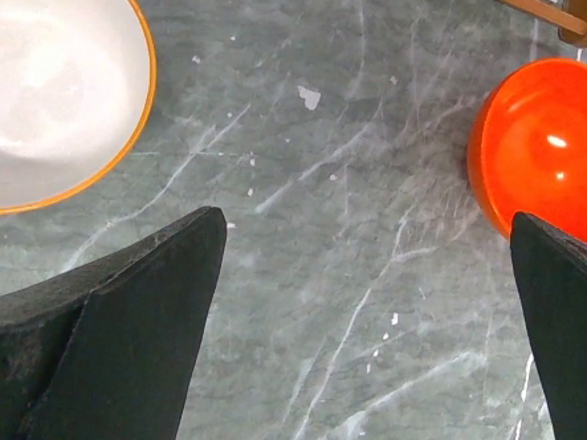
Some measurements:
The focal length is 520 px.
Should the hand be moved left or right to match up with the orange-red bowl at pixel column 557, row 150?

right

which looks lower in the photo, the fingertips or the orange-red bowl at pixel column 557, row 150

the fingertips

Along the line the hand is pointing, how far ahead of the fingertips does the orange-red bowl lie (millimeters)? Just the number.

125

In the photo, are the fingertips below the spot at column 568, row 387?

no

